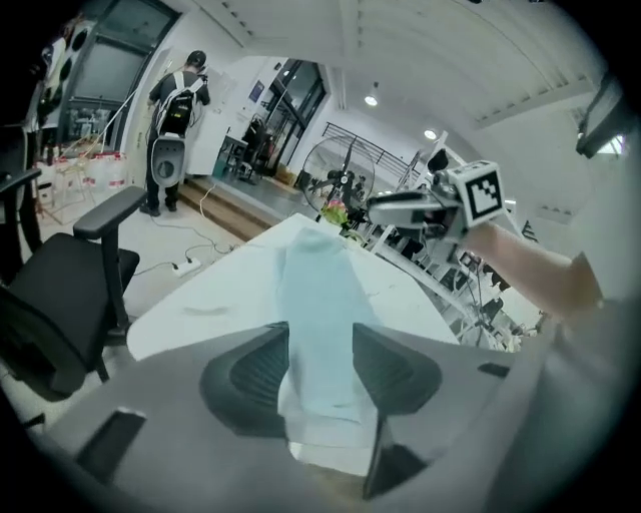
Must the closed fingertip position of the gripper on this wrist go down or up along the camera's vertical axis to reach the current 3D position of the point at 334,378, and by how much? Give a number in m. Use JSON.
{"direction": "down", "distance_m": 0.086}

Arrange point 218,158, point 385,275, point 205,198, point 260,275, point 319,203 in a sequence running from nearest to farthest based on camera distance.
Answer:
point 260,275 → point 385,275 → point 319,203 → point 205,198 → point 218,158

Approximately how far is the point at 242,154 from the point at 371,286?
370.8 cm

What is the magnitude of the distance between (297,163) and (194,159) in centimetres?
484.7

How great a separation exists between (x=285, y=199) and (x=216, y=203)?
1.61 meters

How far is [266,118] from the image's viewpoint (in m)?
3.21

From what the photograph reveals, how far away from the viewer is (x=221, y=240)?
1.40 m

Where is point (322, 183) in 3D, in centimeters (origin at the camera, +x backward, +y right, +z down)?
(-129.2, 1.8, -62.3)

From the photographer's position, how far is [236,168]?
289.1 cm

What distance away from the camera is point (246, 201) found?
6.879ft

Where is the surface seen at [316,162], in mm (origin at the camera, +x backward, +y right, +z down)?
(-1250, -27, -817)

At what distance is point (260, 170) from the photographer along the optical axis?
4.05 m

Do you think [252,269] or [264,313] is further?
[252,269]

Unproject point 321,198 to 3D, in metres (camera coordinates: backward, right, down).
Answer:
(-1.437, 0.010, -0.532)

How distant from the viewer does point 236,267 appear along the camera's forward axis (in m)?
0.22

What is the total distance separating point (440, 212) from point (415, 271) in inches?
66.67

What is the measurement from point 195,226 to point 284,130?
489.9 cm

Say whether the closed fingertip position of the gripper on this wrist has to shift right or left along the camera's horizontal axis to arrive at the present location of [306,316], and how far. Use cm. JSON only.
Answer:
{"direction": "left", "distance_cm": 2.6}

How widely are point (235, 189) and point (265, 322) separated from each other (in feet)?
8.44

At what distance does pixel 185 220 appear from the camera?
131.0 cm

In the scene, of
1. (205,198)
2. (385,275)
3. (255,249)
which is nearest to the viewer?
(255,249)

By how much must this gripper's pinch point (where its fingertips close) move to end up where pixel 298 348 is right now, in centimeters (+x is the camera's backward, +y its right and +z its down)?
(-4.5, -3.2, 5.6)

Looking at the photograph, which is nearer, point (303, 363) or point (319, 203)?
point (303, 363)

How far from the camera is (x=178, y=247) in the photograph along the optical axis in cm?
100.6

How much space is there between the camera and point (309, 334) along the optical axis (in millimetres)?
178

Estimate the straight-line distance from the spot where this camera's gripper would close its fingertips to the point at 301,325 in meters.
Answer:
0.09

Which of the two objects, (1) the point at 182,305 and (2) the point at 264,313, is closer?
(1) the point at 182,305
